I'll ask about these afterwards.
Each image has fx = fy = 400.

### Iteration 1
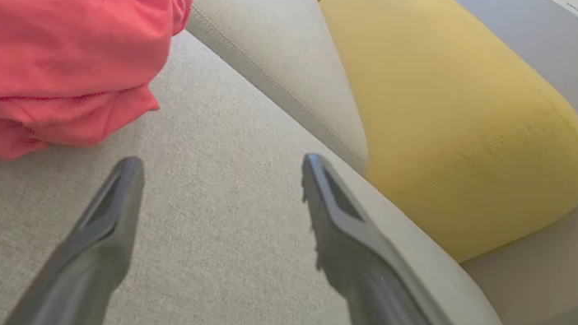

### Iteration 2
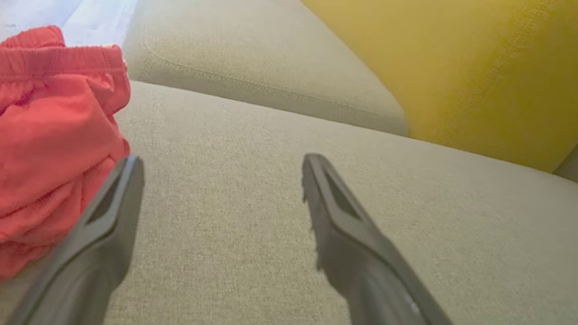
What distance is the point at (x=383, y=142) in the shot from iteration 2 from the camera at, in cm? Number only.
54.8

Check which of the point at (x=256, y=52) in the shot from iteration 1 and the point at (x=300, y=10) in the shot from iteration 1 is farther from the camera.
point at (x=300, y=10) in the shot from iteration 1


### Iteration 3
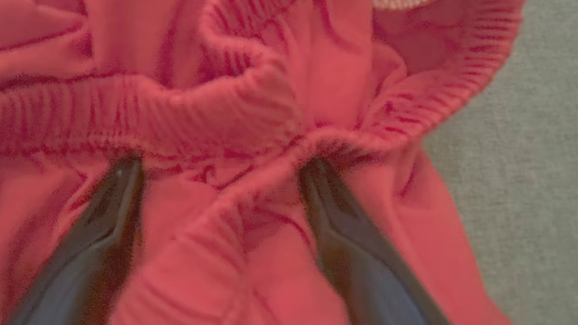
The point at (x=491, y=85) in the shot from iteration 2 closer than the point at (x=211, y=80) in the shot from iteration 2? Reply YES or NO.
NO


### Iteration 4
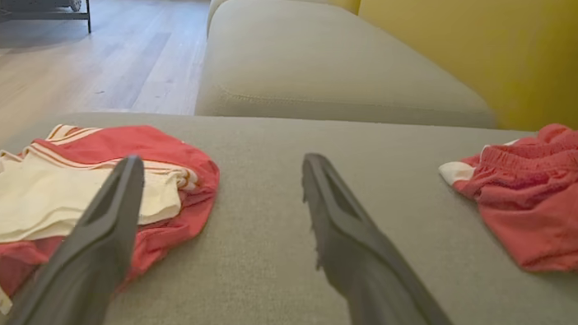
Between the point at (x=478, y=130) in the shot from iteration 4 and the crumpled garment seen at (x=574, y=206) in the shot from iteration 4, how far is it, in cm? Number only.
27.2

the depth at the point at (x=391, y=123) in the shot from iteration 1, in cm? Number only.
96.6

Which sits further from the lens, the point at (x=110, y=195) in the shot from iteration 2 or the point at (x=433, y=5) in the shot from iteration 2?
point at (x=433, y=5) in the shot from iteration 2

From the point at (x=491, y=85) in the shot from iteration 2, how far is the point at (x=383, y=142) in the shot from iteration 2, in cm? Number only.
34.9

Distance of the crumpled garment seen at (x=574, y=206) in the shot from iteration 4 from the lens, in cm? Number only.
33.0

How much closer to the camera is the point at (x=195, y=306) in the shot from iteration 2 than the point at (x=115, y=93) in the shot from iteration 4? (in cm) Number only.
125.4

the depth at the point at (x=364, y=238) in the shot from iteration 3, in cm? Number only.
8.1

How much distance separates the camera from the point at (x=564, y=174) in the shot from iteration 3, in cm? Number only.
13.8

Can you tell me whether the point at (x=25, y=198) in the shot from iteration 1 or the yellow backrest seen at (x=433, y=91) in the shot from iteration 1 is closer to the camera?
point at (x=25, y=198) in the shot from iteration 1

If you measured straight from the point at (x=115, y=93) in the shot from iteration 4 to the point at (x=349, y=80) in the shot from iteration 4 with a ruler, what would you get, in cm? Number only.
107.1

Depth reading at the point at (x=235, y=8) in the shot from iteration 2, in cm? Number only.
92.4

